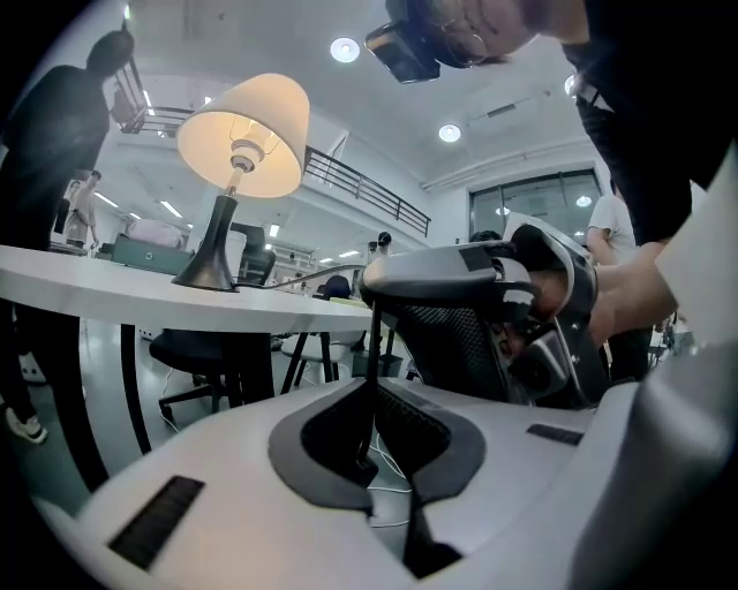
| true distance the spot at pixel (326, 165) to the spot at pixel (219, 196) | 3.99 meters |
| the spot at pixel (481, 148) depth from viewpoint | 3.11 meters |
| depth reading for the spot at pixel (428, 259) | 0.10 meters |
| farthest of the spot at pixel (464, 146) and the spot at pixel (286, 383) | the spot at pixel (464, 146) |
